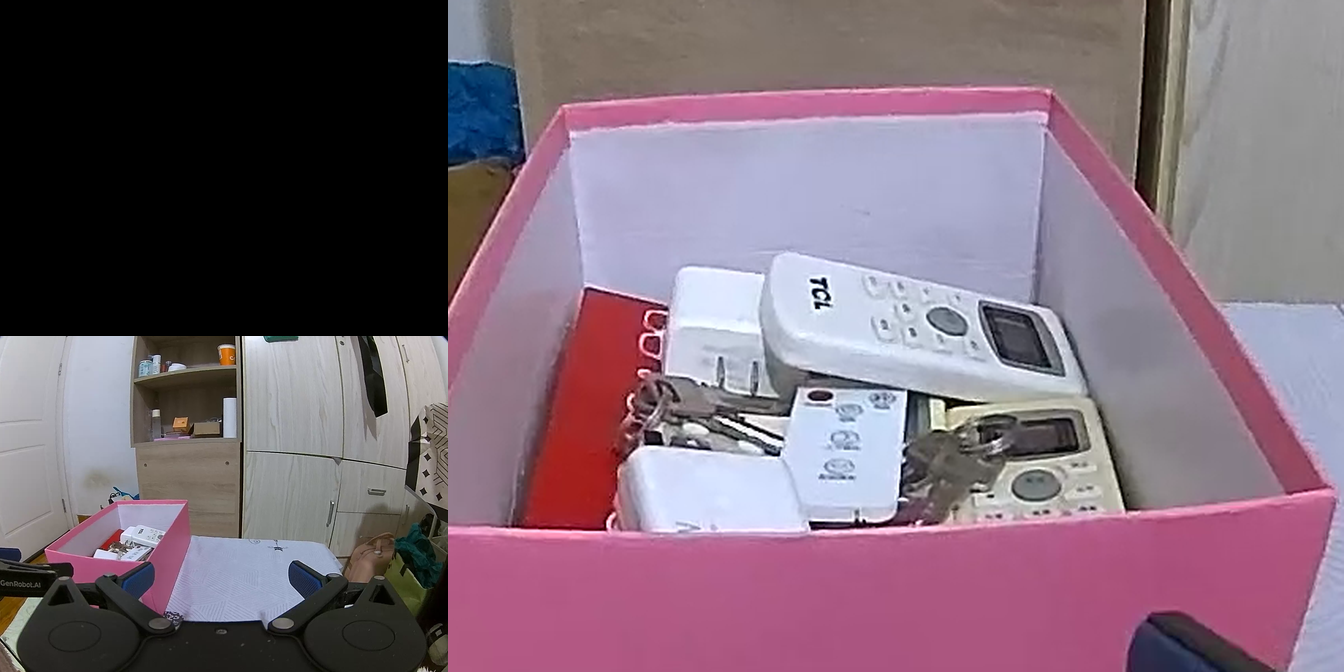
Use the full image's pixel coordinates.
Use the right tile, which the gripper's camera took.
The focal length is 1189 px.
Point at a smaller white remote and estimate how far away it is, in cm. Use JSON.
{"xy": [847, 451], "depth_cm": 37.7}
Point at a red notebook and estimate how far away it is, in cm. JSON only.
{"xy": [586, 404], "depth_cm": 41.5}
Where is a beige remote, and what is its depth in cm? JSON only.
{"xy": [1041, 460], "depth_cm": 38.3}
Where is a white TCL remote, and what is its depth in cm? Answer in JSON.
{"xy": [923, 329], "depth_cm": 42.4}
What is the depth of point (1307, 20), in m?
0.705
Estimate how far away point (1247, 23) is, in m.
0.713
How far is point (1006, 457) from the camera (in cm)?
38.6
